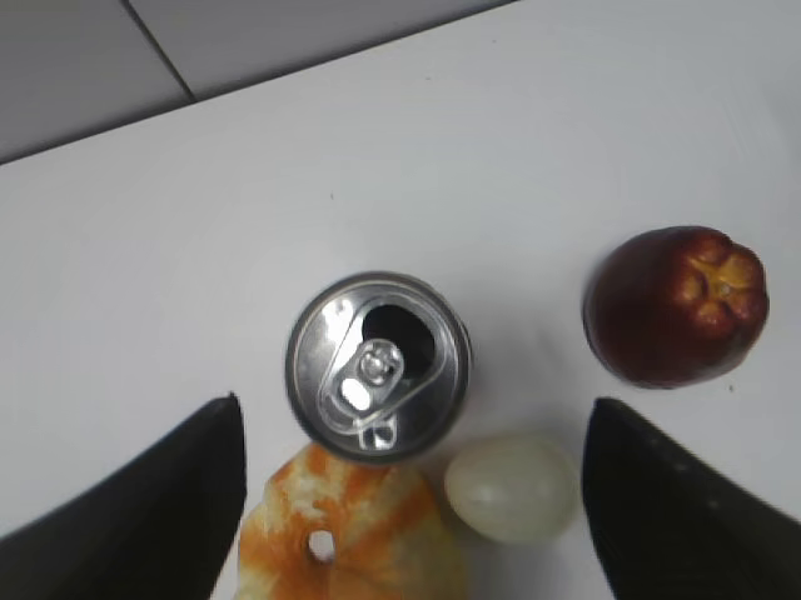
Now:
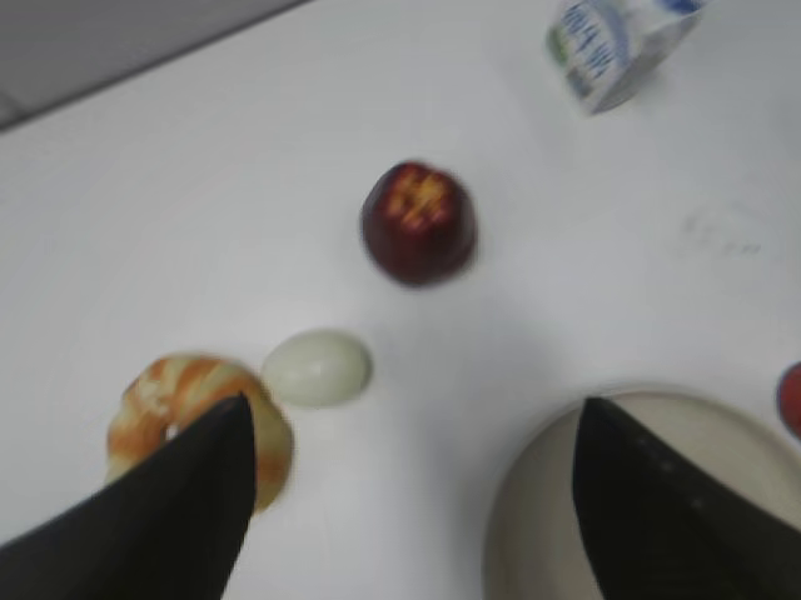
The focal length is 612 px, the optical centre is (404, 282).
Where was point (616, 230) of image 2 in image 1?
out of view
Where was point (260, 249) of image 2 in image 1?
hidden
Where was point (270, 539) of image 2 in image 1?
out of view
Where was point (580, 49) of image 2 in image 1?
out of view
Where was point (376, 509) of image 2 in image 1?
out of view
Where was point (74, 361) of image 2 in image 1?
hidden
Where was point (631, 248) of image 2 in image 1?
out of view
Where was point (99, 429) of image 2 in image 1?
hidden
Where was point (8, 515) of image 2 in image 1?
out of view
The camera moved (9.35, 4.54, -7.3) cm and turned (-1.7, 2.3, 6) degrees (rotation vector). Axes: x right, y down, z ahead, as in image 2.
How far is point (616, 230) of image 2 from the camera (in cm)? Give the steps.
In image 1: out of view, so can't triangulate
Depth ≈ 38.8 cm
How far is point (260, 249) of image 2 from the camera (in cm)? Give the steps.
In image 1: hidden, so can't triangulate
Depth ≈ 37.9 cm
